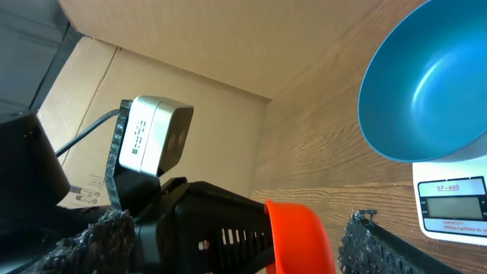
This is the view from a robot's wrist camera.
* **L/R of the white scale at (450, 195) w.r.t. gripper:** Right.
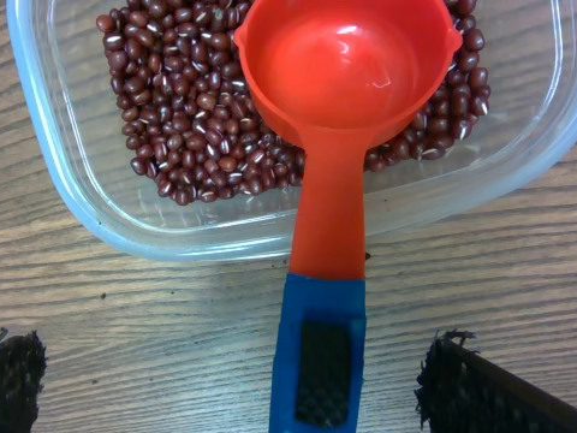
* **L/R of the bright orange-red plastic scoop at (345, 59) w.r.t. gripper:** Right.
